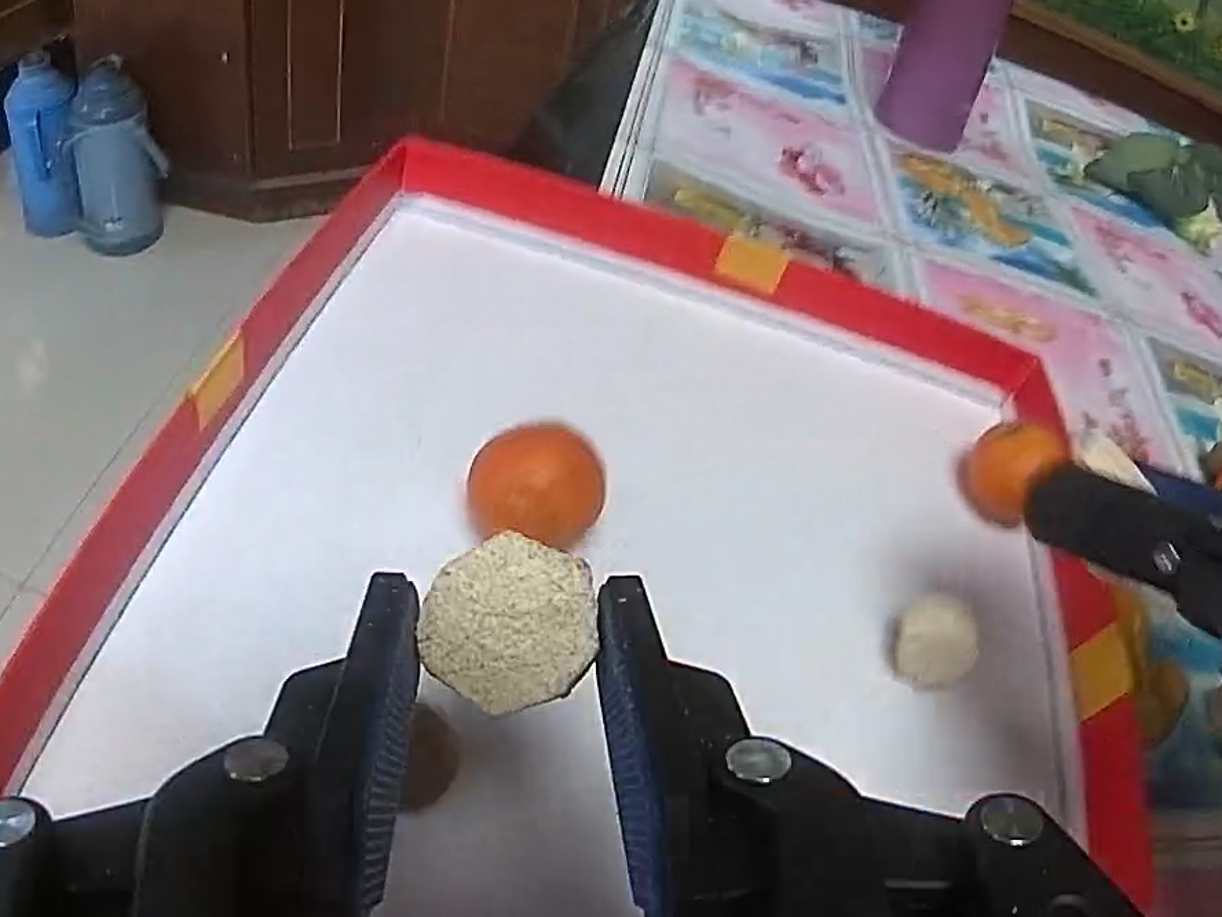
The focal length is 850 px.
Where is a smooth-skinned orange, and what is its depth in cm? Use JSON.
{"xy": [534, 485], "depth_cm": 19.3}
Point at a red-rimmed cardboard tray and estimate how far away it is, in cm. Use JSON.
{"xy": [840, 293], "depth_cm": 29.7}
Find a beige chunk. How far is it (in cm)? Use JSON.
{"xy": [508, 638], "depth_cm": 11.7}
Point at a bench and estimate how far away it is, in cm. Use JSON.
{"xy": [1134, 271], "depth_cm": 43.3}
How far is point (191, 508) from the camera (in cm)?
20.4
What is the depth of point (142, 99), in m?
1.414
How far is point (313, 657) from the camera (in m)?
0.182
